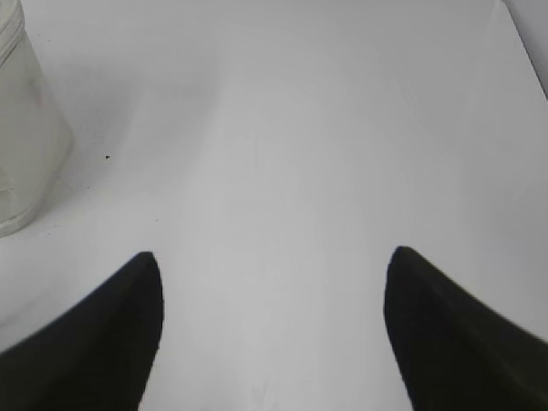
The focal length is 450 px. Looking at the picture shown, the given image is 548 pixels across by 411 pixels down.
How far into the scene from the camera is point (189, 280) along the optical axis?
351 mm

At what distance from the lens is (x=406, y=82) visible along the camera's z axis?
1.620 ft

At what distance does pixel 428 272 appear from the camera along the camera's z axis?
0.102 meters

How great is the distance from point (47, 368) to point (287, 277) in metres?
0.290

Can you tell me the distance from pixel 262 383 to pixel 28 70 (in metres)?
0.283

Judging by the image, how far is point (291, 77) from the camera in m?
0.491

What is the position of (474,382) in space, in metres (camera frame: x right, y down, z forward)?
(0.033, 0.029, 0.074)

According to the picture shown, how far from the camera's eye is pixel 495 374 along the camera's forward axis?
0.222 ft

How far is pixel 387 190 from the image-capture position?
1.338 feet

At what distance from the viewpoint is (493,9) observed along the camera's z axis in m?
0.583

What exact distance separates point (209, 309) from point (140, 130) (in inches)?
7.75

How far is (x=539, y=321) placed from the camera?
1.127 ft

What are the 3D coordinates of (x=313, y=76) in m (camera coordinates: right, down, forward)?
(0.044, -0.144, 0.493)

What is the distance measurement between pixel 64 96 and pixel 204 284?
0.259 m

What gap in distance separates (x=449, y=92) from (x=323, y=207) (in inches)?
8.50

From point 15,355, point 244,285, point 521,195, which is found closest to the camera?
point 15,355

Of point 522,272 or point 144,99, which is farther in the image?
point 144,99

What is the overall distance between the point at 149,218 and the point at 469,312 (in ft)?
1.074

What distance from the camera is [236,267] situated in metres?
0.359

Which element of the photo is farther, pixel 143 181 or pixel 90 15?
pixel 90 15

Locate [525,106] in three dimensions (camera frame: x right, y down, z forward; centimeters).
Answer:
(27.1, -10.7, 47.9)

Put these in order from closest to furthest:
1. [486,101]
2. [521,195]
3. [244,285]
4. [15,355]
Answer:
[15,355] → [244,285] → [521,195] → [486,101]

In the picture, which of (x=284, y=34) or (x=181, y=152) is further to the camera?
(x=284, y=34)
